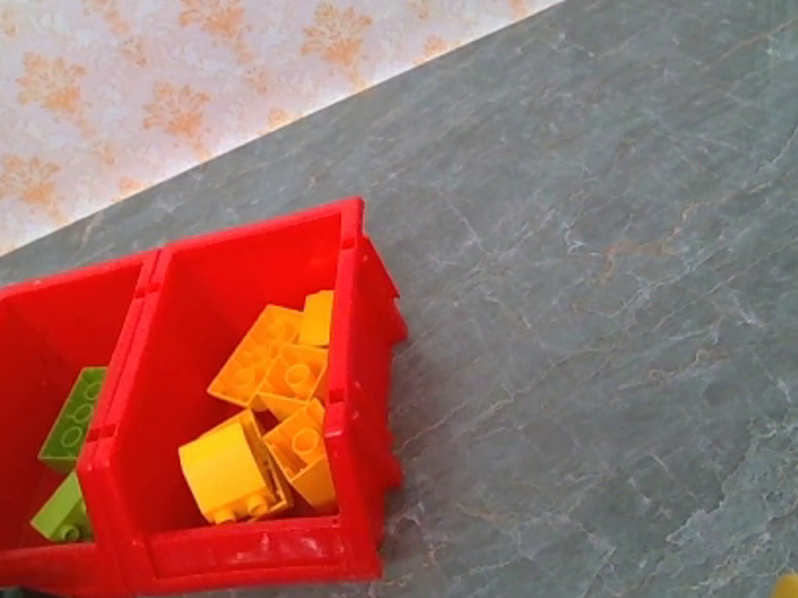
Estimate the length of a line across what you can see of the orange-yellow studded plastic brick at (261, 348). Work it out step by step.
True size ≈ 6.0 cm
Opposite edges: (227, 400), (288, 309)
Size in the image = √((288 - 227)² + (400 - 309)²) = 110 px
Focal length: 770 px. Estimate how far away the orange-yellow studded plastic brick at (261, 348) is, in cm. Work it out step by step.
Depth = focal length × true size / size in the image = 770 × 6.0 / 110 = 42.0 cm
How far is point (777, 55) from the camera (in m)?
0.460
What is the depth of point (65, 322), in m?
0.461
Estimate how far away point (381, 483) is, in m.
0.355
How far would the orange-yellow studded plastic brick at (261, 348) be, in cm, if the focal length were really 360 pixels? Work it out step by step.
Depth = focal length × true size / size in the image = 360 × 6.0 / 110 = 19.6 cm
